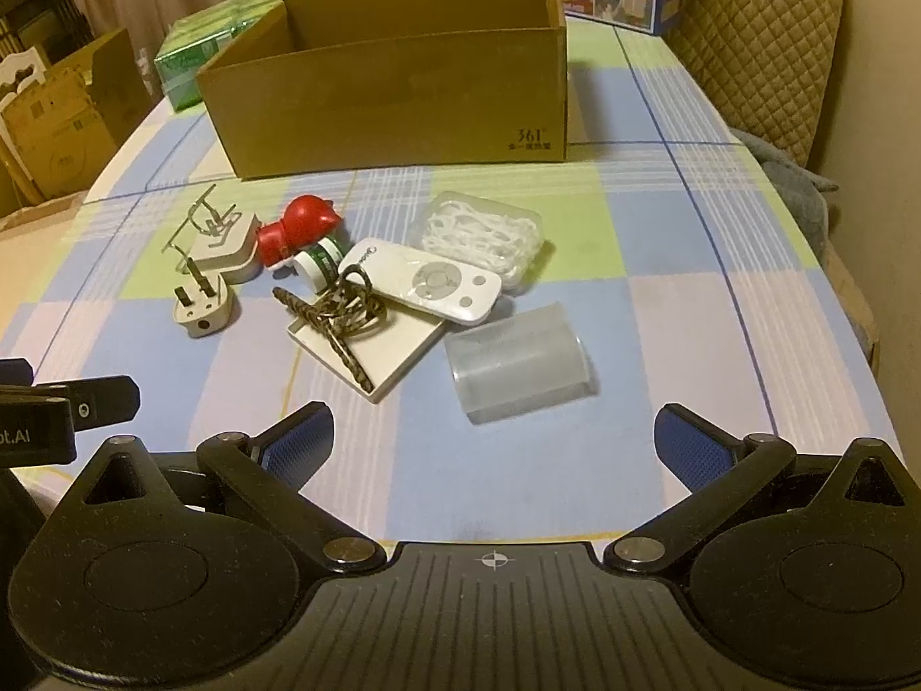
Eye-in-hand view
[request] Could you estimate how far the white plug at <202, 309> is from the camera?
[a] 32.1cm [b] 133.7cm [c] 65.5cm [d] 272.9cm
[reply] [a]
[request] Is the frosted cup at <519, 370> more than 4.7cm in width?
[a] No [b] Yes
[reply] [b]
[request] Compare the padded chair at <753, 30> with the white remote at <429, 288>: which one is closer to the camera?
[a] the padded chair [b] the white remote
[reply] [b]
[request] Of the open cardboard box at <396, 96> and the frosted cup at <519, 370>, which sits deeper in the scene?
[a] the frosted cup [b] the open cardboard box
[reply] [b]
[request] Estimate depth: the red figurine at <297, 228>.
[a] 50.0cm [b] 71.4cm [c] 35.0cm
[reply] [c]
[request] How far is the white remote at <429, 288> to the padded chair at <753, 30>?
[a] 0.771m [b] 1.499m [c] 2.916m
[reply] [a]
